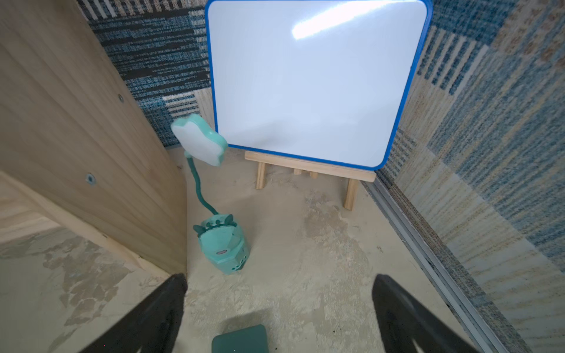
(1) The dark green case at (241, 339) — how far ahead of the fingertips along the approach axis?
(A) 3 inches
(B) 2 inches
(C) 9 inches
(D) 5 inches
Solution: A
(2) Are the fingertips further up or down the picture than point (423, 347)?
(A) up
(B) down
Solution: A
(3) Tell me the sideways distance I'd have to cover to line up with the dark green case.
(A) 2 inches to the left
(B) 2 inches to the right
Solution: A
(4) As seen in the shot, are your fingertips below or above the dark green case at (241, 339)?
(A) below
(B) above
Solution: B
